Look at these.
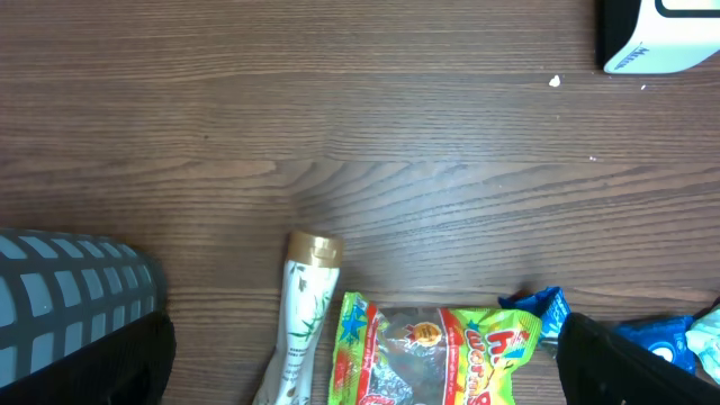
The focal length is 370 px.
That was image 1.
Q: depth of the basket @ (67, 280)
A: 8.3 inches.
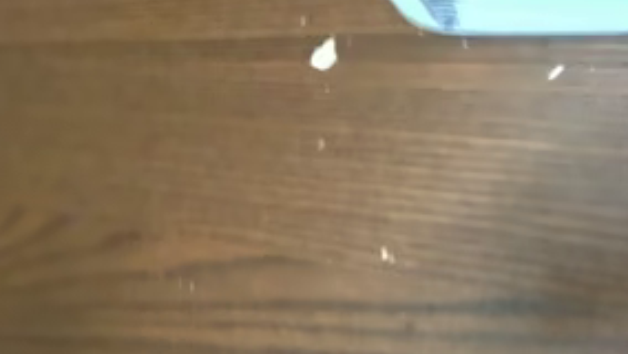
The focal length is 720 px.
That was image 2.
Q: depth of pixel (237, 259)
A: 12.4 inches.
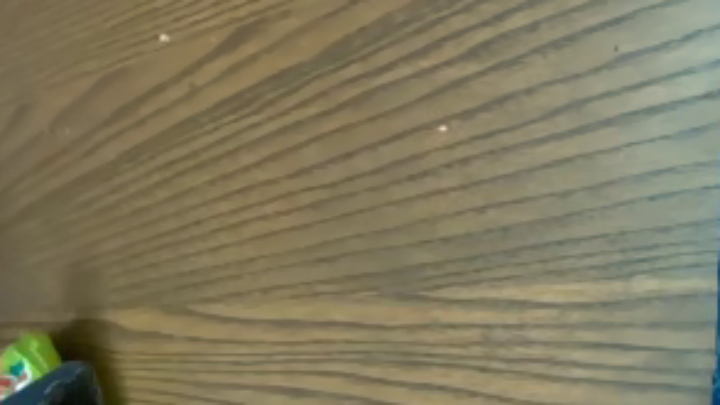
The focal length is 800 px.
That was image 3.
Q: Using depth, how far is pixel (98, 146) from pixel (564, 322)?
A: 10.2 inches.
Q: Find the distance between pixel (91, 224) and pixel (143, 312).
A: 2.2 inches.
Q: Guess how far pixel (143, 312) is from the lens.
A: 16.5 inches.
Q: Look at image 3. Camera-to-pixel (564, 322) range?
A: 10.7 inches.
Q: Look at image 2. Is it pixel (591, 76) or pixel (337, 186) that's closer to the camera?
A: Pixel (591, 76).
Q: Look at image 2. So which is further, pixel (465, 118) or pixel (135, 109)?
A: Pixel (135, 109).
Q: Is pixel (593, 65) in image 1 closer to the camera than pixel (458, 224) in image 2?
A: No.
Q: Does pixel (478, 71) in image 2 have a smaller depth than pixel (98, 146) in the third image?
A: Yes.
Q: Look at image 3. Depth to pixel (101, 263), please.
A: 17.1 inches.
